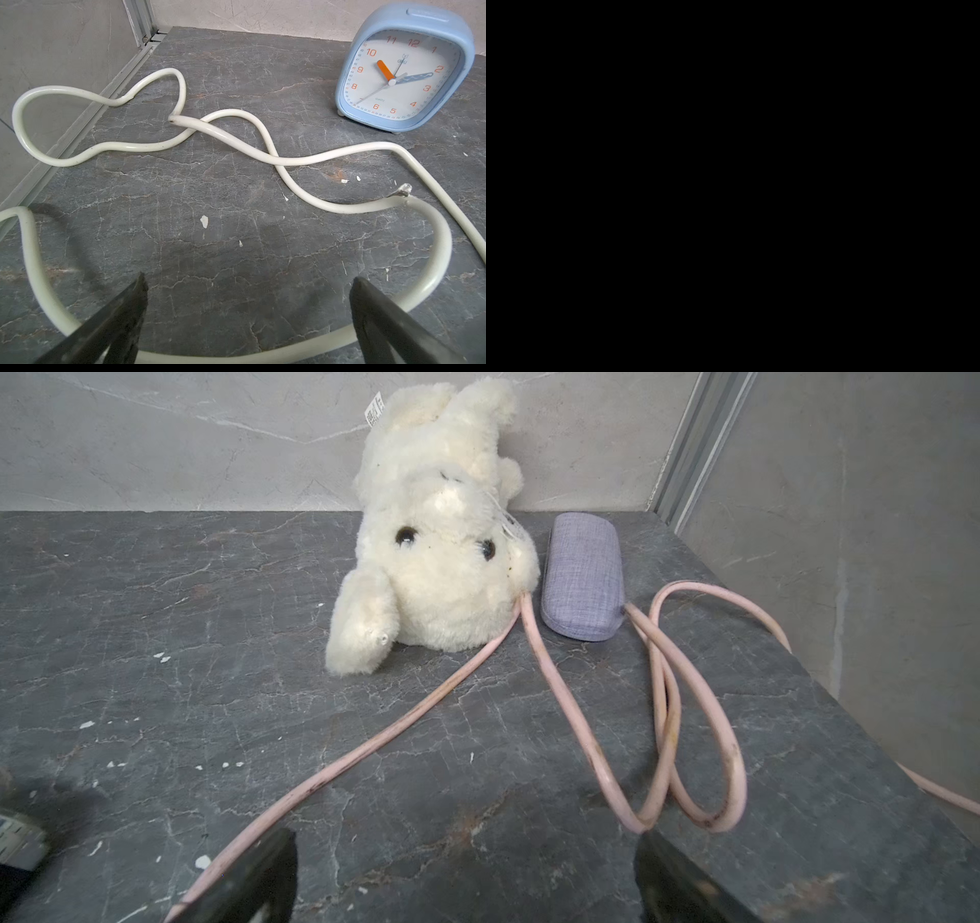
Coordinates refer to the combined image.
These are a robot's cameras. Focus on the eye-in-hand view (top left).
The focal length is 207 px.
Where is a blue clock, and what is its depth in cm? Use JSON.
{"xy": [402, 70], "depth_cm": 18.7}
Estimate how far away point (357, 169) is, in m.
0.199
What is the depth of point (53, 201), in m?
0.176
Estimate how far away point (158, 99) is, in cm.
25.3
